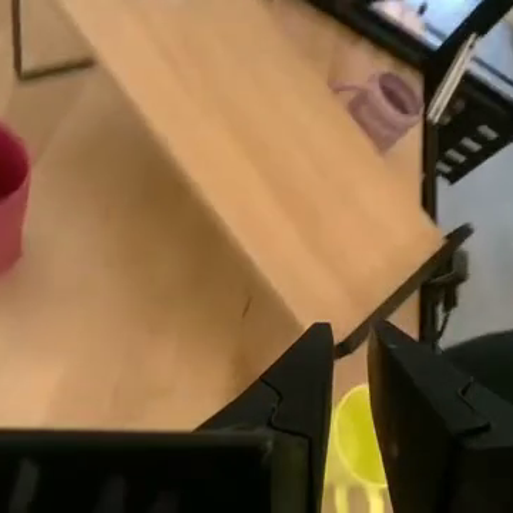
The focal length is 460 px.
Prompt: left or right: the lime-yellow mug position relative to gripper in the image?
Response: right

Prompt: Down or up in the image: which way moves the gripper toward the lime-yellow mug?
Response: down

